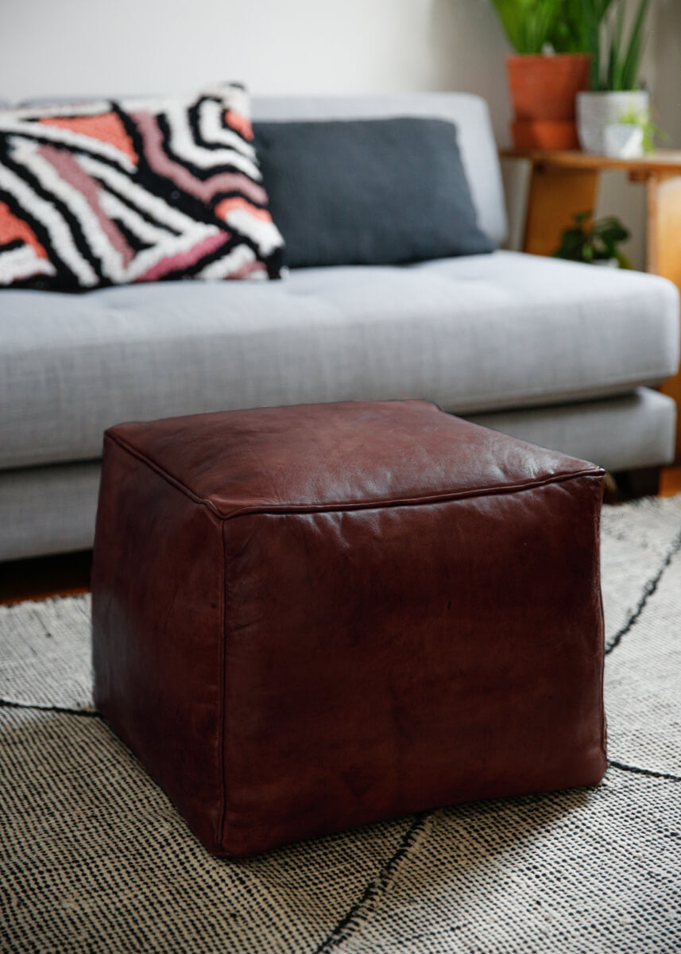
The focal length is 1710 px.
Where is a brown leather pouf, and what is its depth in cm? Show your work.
Location: (344, 614)
Edges: (93, 599), (600, 630)
Apparent span = √((600 - 93)² + (630 - 599)²) = 508 px
Actual span ≈ 57.8 cm
Distance from the camera = focal length · actual span / apparent span = 1710 · 57.8 / 508 = 194.6 cm
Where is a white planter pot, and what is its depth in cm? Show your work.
Location: (605, 114)
Edges: (578, 133), (646, 90)
Apparent span = √((646 - 578)² + (133 - 90)²) = 80 px
Actual span ≈ 16.6 cm
Distance from the camera = focal length · actual span / apparent span = 1710 · 16.6 / 80 = 354.8 cm
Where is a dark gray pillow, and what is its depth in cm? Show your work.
Location: (368, 191)
Edges: (263, 172), (473, 209)
Apparent span = √((473 - 263)² + (209 - 172)²) = 213 px
Actual span ≈ 39.9 cm
Distance from the camera = focal length · actual span / apparent span = 1710 · 39.9 / 213 = 320.3 cm
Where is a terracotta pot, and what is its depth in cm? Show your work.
Location: (547, 84)
Edges: (510, 95), (587, 72)
Apparent span = √((587 - 510)² + (95 - 72)²) = 80 px
Actual span ≈ 17.0 cm
Distance from the camera = focal length · actual span / apparent span = 1710 · 17.0 / 80 = 363.4 cm
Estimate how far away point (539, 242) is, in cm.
369.5
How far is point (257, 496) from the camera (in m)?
1.891
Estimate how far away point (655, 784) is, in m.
2.063
